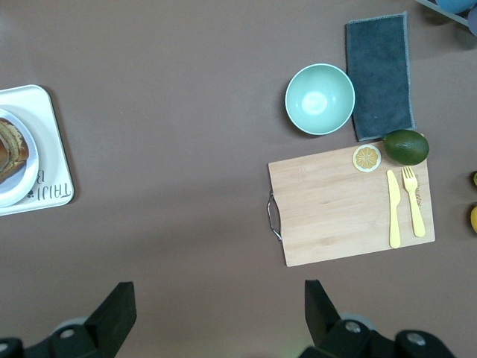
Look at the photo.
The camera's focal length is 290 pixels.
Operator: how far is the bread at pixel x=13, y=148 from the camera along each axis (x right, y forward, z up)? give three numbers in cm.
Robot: (-45.7, 57.7, 6.3)
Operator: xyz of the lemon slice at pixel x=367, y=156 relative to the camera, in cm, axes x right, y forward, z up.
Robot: (26.6, 60.2, 5.0)
